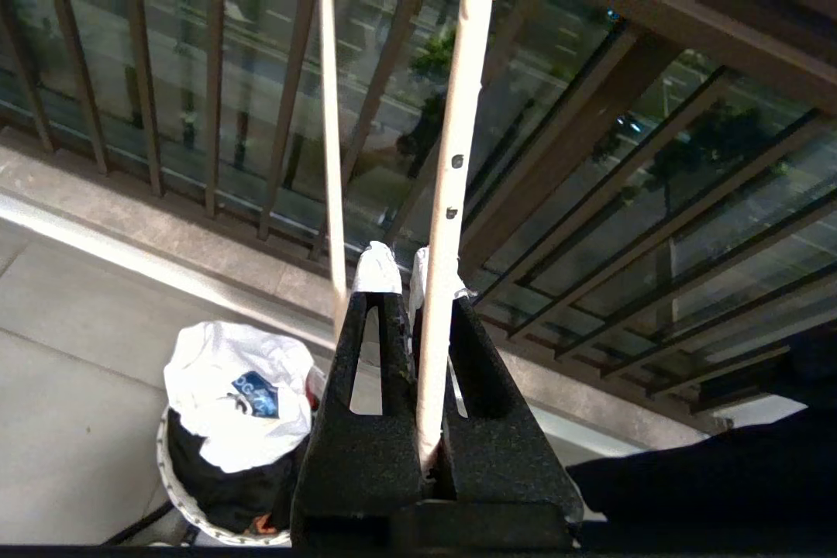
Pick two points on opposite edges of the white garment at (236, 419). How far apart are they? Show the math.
Real span ~ 26.5 cm
Endpoints: (234, 472), (240, 324)
Span in the image = sqrt((240 - 234)**2 + (472 - 324)**2) = 148 px
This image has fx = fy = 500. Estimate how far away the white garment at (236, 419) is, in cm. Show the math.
Depth = focal length * real span / span in the image = 500 * 26.5 / 148 = 89.5 cm
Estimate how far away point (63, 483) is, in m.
1.095
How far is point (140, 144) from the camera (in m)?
1.007
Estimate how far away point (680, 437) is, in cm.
122.2
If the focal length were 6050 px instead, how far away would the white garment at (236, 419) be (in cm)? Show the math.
Depth = focal length * real span / span in the image = 6050 * 26.5 / 148 = 1083.3 cm
